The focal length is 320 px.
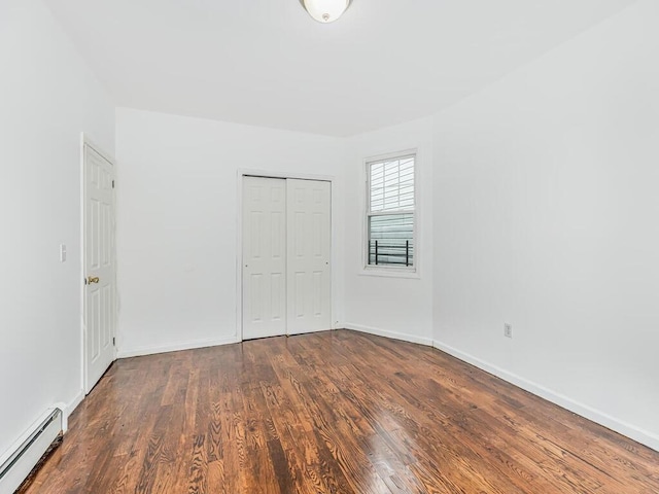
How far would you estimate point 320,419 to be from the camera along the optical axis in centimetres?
213

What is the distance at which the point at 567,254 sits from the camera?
7.55 feet

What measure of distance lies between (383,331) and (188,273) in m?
2.40

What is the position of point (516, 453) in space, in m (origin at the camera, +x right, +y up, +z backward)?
(1.05, -1.16, -1.79)

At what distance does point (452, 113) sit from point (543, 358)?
245 centimetres

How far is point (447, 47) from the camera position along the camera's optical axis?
234 centimetres

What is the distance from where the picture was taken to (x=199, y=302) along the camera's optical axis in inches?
141

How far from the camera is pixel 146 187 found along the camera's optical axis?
11.0 ft

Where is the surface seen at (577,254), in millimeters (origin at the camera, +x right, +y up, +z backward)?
(1742, -54, -2238)

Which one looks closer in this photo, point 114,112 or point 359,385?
point 359,385

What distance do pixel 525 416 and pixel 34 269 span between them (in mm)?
3183

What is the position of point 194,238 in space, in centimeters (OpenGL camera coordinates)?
(-150, 10, -354)

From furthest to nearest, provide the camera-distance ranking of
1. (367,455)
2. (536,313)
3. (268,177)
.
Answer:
(268,177) > (536,313) > (367,455)

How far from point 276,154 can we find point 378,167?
4.26ft

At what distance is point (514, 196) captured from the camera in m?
2.71

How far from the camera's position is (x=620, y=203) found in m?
2.00

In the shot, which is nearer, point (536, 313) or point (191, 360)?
point (536, 313)

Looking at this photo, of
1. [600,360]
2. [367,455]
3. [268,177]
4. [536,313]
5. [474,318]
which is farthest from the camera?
[268,177]

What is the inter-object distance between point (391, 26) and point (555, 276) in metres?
2.13

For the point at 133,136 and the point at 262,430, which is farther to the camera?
the point at 133,136

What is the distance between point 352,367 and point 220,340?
1618mm

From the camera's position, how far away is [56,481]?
1584mm

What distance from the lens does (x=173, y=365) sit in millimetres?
3059
